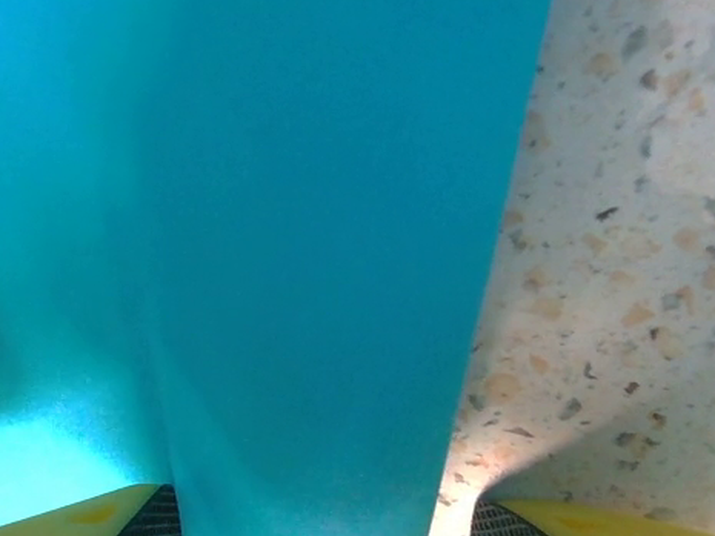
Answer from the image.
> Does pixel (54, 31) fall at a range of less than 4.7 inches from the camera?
Yes
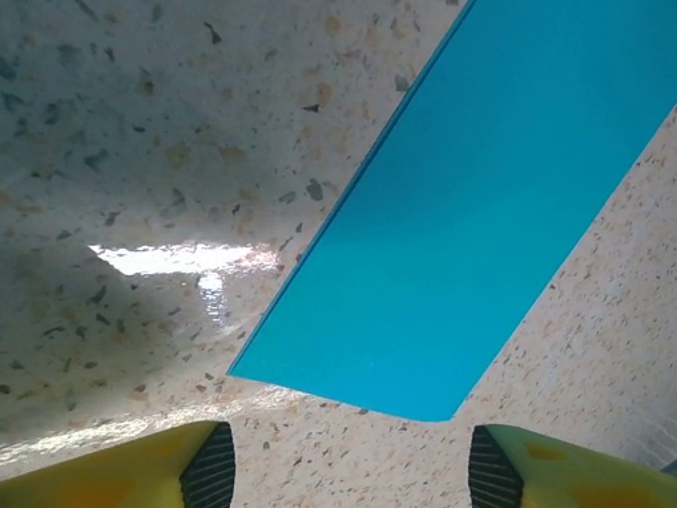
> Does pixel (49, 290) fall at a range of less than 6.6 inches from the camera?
Yes
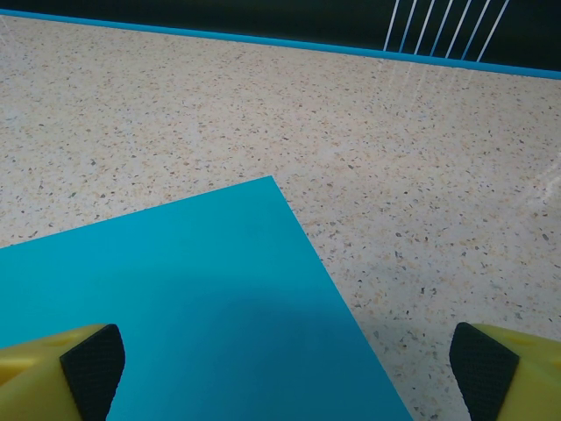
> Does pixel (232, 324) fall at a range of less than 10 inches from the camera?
Yes
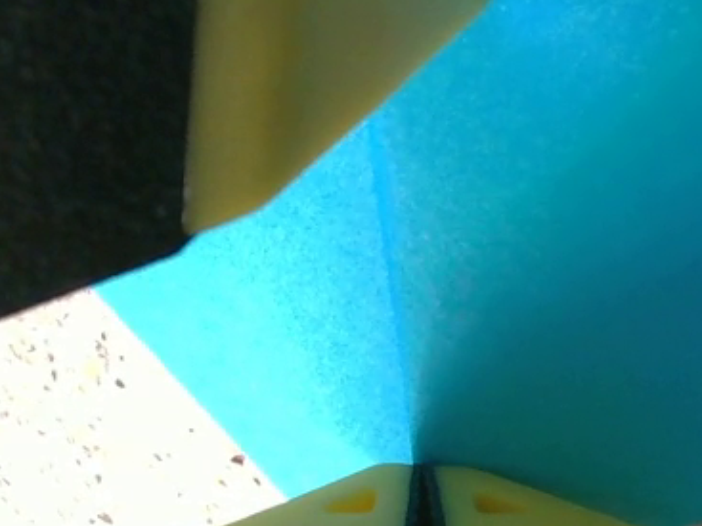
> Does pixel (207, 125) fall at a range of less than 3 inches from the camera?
Yes
